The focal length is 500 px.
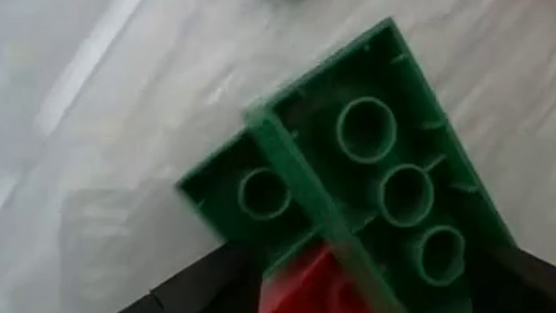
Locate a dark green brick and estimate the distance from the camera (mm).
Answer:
(385, 184), 105 mm

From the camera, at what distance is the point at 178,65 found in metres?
0.142

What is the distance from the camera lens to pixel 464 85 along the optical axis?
15.1 cm

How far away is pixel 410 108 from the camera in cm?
10.6

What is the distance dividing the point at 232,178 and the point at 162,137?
1.33 inches

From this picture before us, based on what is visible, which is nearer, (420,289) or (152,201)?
(420,289)

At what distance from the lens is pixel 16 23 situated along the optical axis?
0.138m

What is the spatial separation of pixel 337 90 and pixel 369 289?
45mm

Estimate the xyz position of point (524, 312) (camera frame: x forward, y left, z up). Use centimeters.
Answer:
(7.6, -3.9, -2.5)

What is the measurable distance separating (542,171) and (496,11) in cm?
5.3

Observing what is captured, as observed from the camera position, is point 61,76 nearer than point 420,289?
No

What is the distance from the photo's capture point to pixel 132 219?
0.142 meters

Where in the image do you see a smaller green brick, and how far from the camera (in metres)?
[246, 191], 0.117 metres

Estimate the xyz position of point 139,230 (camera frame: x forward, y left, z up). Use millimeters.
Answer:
(142, 39, -21)

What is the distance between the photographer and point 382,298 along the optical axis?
0.348 ft

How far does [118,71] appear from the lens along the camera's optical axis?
0.462 ft

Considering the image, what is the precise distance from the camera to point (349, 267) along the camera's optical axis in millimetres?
114

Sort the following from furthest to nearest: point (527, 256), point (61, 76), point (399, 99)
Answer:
point (61, 76), point (399, 99), point (527, 256)

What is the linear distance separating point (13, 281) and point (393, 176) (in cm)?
10.8
